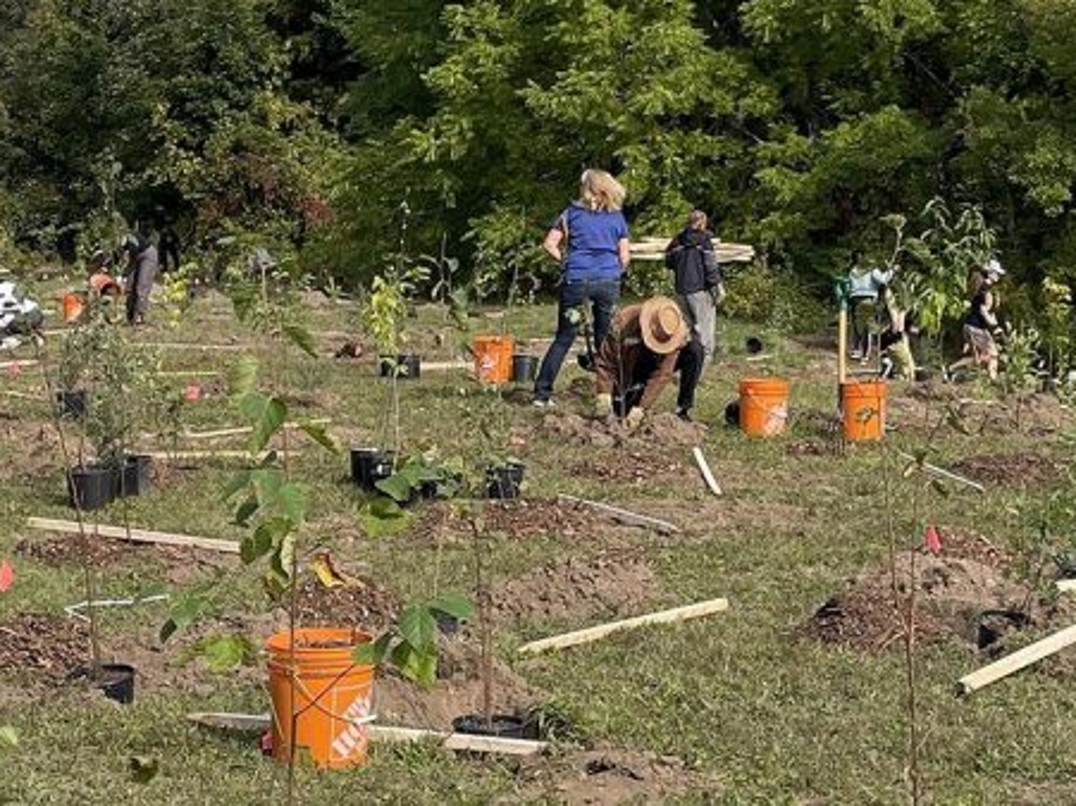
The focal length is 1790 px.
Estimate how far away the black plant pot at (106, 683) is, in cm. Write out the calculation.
Opposite edges: (74, 671), (133, 701)
Actual size ≈ 24.8 cm
Apparent size = √((133 − 74)² + (701 − 671)²) = 66 px
Depth = focal length × actual size ÷ apparent size = 1790 × 24.8 ÷ 66 = 672.6 cm
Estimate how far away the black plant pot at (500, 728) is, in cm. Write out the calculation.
Opposite edges: (452, 721), (538, 728)
Actual size ≈ 30.2 cm
Apparent size = √((538 − 452)² + (728 − 721)²) = 86 px
Depth = focal length × actual size ÷ apparent size = 1790 × 30.2 ÷ 86 = 628.6 cm
